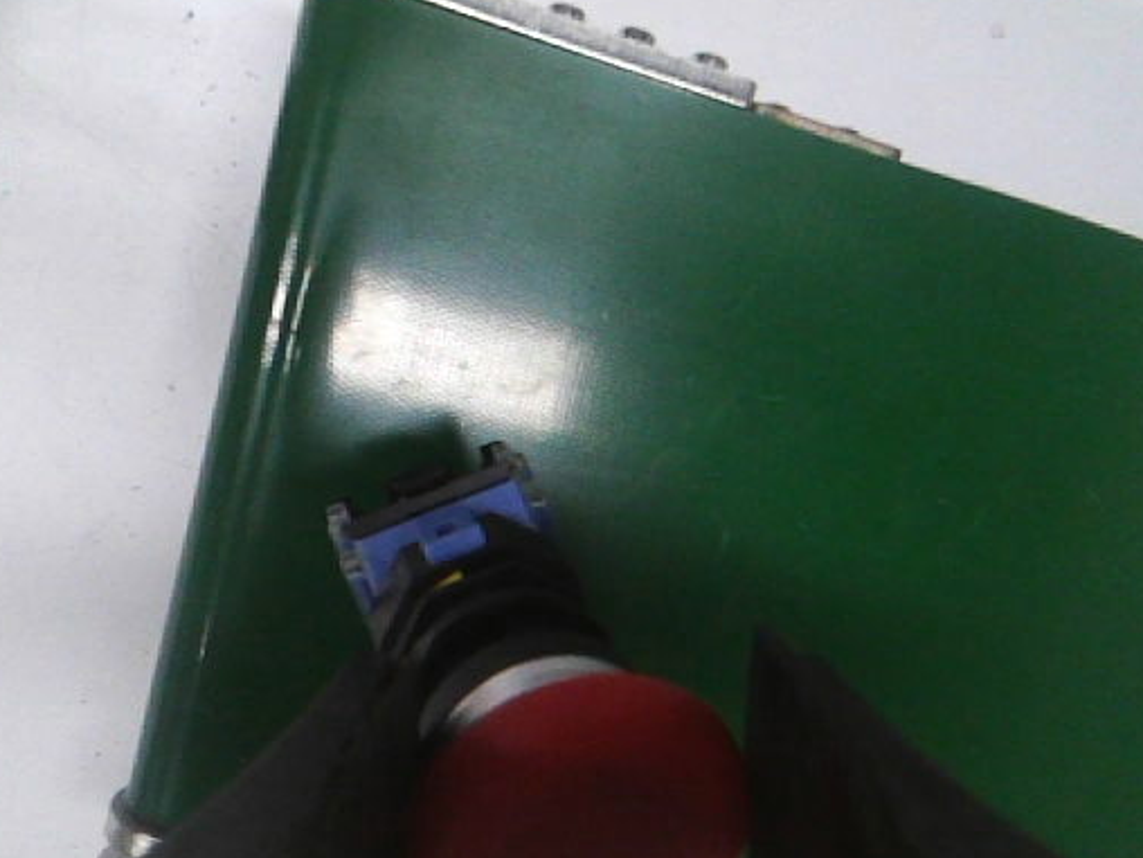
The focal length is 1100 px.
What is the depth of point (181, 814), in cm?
19.6
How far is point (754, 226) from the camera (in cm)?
20.8
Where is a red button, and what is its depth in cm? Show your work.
Pixel: (581, 823)
Edges: (415, 834), (743, 834)
Span in pixels = 743 - 415 = 328 px
Physical span ≈ 3.6 cm
Distance from the camera = focal length × physical span / span in pixels = 1100 × 3.6 / 328 = 12.1 cm
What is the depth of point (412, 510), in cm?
15.7
